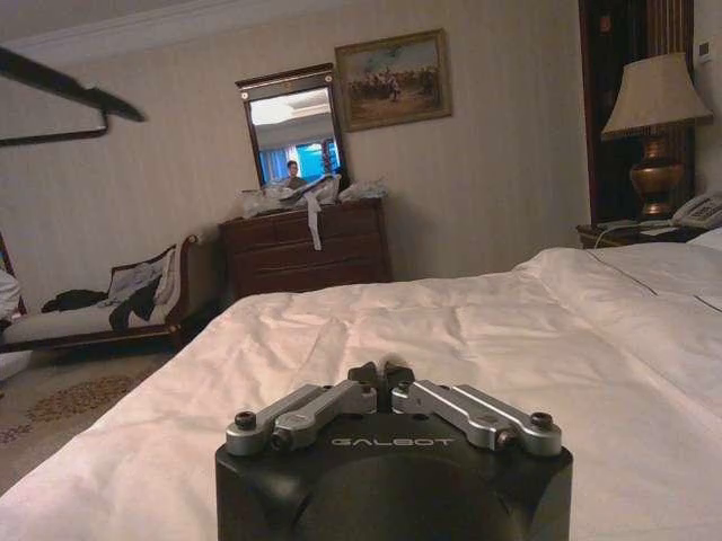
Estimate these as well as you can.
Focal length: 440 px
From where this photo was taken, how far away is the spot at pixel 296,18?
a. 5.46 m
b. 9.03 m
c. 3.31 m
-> c. 3.31 m
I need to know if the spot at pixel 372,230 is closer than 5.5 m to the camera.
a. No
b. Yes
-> b. Yes
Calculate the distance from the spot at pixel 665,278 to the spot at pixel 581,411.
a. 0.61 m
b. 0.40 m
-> a. 0.61 m
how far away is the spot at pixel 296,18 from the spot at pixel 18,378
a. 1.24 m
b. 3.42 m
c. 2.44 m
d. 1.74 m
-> b. 3.42 m
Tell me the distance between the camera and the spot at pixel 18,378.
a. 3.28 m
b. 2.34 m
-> a. 3.28 m
